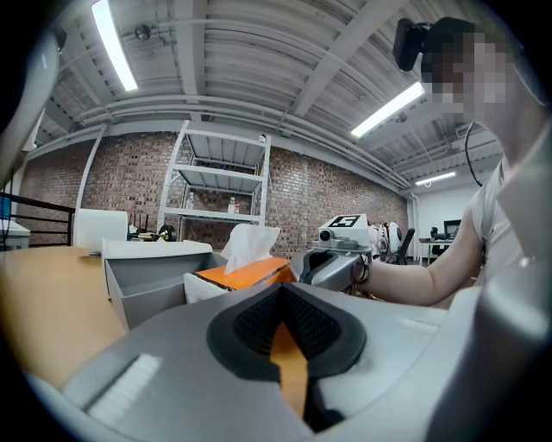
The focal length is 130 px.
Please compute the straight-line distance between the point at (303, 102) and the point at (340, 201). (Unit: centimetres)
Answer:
181.5 centimetres
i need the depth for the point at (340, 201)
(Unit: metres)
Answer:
2.357 metres
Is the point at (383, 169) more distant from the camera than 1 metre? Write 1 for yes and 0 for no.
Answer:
1
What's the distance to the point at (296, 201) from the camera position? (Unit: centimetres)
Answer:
201.6 centimetres
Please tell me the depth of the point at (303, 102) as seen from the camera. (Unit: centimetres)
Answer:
148.6 centimetres
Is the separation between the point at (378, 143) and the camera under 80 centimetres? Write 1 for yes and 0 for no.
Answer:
0
